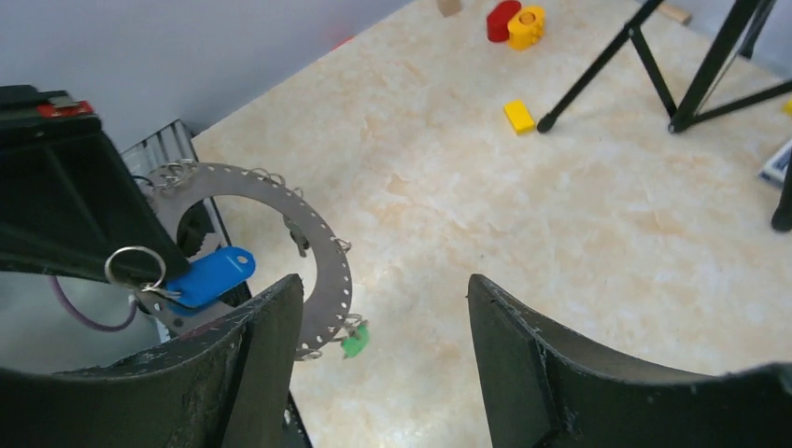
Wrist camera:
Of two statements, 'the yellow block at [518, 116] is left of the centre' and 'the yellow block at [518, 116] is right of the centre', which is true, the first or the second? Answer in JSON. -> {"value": "the second"}
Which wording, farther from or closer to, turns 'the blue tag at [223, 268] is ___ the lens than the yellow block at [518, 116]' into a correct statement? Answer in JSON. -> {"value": "closer to"}
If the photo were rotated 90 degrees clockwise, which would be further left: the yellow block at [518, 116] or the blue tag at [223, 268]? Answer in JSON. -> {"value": "the blue tag"}
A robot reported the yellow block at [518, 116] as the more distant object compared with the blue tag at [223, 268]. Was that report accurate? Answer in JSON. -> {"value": "yes"}
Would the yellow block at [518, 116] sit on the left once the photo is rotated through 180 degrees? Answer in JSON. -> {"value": "yes"}
